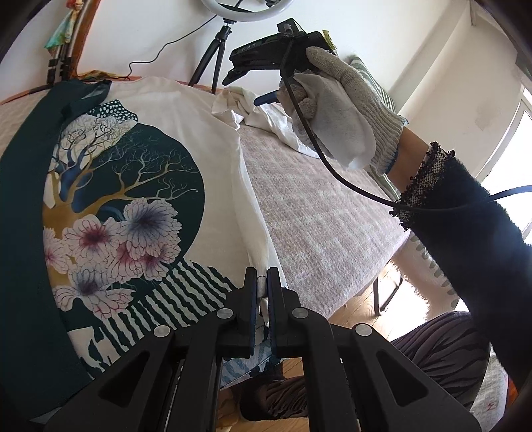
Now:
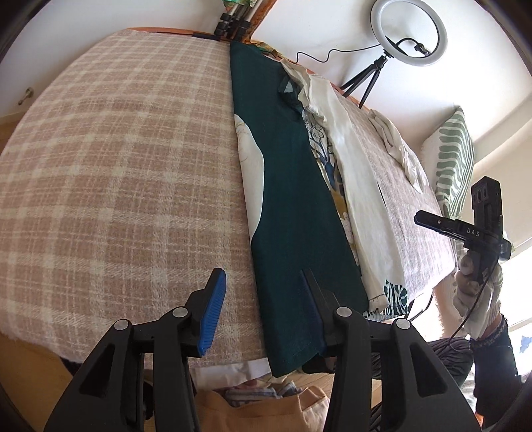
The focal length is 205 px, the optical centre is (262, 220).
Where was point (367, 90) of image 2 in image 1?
[216, 69]
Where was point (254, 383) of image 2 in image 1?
out of view
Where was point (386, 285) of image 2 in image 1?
hidden
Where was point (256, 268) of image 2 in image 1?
out of view
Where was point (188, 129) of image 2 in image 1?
out of view
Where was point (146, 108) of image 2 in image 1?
out of view
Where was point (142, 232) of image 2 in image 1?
out of view
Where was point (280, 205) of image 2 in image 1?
out of view
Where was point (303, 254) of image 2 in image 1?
out of view
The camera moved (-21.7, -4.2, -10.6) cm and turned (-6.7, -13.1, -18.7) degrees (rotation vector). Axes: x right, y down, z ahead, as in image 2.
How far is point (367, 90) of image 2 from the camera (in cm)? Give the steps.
Same point in image 1: (216, 69)
Lens distortion: too large to triangulate
Depth ≈ 47.5 cm
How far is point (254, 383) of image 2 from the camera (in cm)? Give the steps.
Same point in image 1: out of view, so can't triangulate
Depth ≈ 40.3 cm
